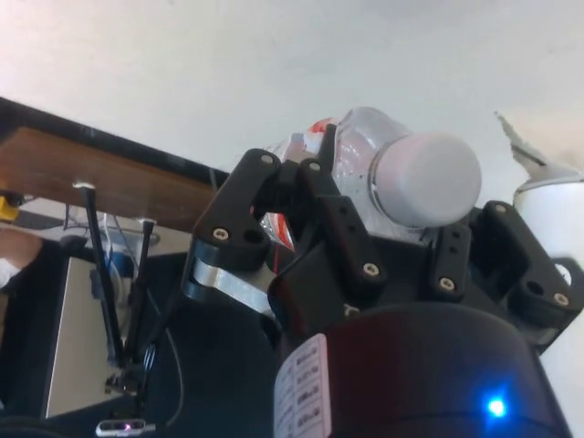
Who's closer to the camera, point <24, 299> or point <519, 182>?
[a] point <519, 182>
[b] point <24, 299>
a
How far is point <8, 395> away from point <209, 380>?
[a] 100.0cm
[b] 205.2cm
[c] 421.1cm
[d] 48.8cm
b
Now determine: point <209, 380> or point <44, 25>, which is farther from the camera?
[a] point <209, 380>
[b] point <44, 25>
a
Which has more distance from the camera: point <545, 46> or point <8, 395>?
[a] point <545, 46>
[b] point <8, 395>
b
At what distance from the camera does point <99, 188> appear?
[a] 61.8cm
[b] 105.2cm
b
